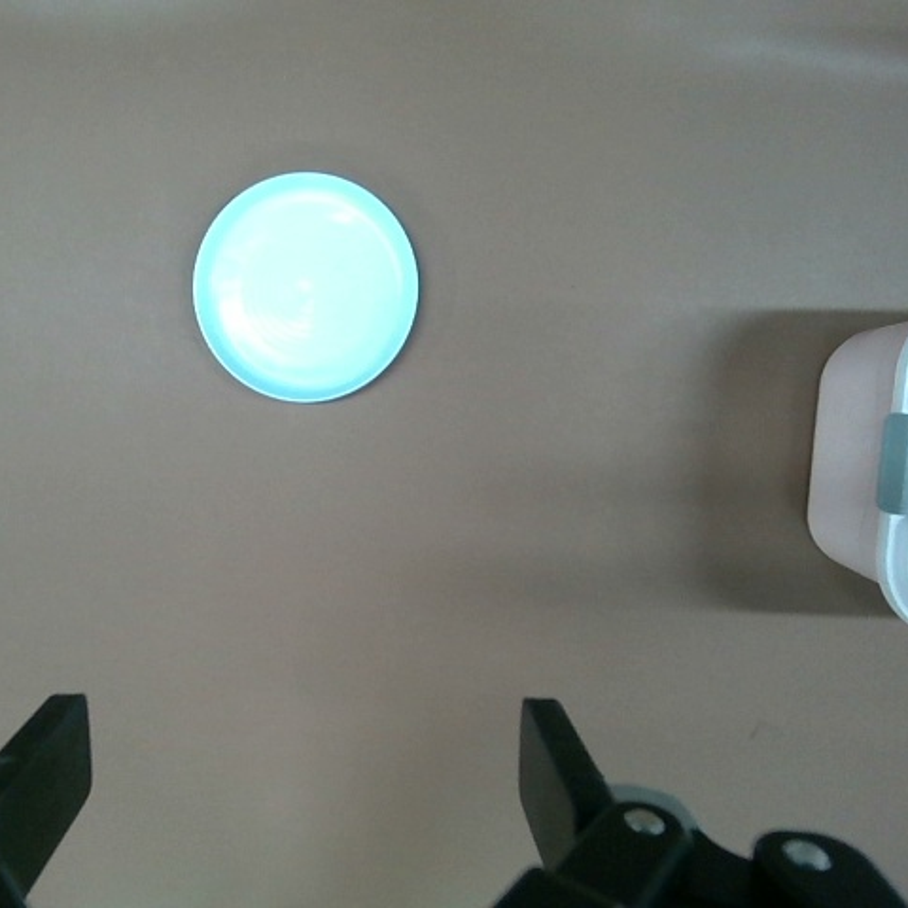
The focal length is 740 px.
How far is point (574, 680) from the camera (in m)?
0.65
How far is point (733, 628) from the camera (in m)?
0.64
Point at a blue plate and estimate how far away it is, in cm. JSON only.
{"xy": [303, 273], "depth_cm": 61.1}
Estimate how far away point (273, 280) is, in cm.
61.3
